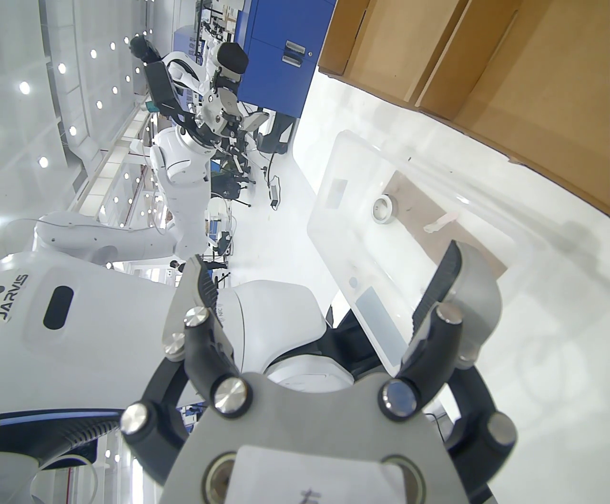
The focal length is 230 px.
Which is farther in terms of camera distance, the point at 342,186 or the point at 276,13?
the point at 276,13

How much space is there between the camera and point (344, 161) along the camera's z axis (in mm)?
383

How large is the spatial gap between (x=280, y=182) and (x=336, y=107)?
194.7 cm

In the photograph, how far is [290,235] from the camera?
7.176 ft

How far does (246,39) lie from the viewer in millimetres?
1025

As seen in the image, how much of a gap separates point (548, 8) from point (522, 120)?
0.114 metres

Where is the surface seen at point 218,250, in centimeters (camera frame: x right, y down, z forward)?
(-147.6, 19.3, 356.2)

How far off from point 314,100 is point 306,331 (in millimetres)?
596

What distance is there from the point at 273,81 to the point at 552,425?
4.806 ft

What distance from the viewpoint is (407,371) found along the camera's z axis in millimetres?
67

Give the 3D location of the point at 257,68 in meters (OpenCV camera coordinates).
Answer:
(-0.278, -0.841, 1.107)

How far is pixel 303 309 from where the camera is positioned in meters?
0.532

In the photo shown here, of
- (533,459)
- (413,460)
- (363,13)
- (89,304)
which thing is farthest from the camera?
(363,13)

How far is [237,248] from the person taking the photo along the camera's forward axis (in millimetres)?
3611

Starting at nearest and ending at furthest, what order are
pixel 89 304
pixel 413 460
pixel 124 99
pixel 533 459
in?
1. pixel 413 460
2. pixel 533 459
3. pixel 89 304
4. pixel 124 99

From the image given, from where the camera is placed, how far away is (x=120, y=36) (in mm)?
4084

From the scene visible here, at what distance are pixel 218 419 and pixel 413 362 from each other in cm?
5.7

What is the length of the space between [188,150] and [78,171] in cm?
541.6

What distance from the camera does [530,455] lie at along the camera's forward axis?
20.7 centimetres

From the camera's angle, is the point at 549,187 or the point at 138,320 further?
the point at 138,320

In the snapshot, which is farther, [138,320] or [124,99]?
[124,99]

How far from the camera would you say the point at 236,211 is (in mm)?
3749

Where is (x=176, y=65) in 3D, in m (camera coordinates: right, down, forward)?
(-1.023, -1.280, 1.609)
